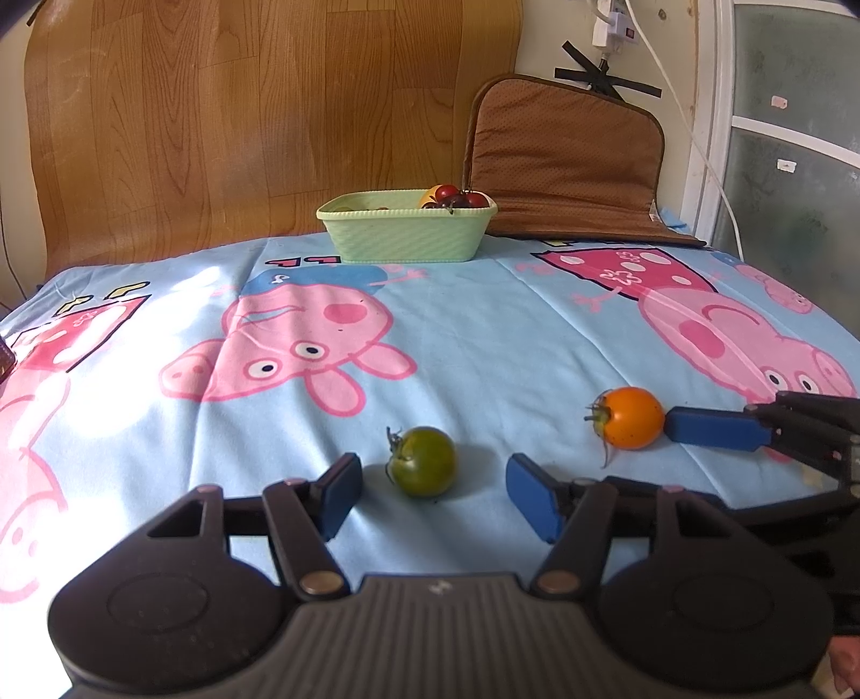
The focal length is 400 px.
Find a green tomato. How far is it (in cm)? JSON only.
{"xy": [422, 468], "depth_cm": 14.4}
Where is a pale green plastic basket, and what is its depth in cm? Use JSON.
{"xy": [409, 236], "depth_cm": 34.8}
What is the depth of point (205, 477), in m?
0.150
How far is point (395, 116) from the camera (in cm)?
46.7
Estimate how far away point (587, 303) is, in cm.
30.0
